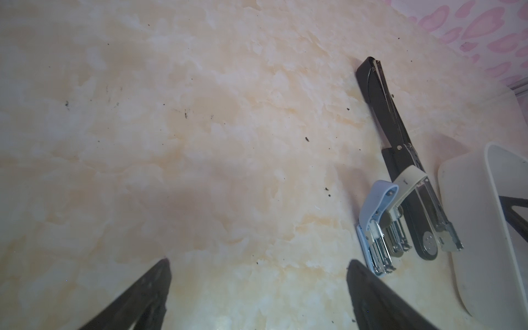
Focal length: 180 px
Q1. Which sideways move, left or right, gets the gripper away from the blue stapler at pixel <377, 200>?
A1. left

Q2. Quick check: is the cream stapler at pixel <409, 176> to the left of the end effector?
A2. no

